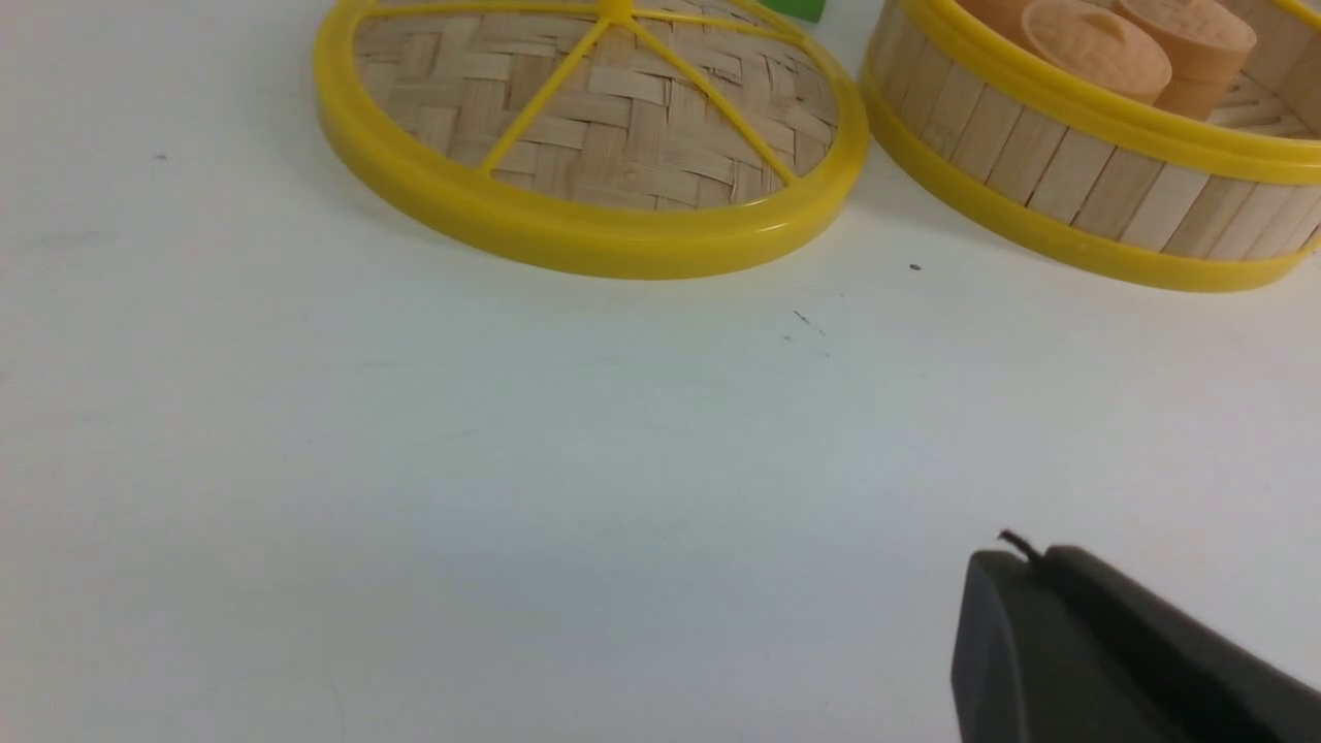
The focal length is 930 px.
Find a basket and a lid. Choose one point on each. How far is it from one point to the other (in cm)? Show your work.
Basket: pixel (1074, 175), depth ~ 35.8 cm
Lid: pixel (610, 125), depth ~ 33.6 cm
Offset in the image plane ~ 17.7 cm
Depth offset = 35.8 - 33.6 = 2.2 cm
Straight-line distance = sqrt(offset in the image plane**2 + depth offset**2) = sqrt(17.7**2 + 2.2**2) = 17.8 cm
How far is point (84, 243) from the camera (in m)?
0.288
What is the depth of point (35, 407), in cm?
24.3
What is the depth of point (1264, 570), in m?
0.282
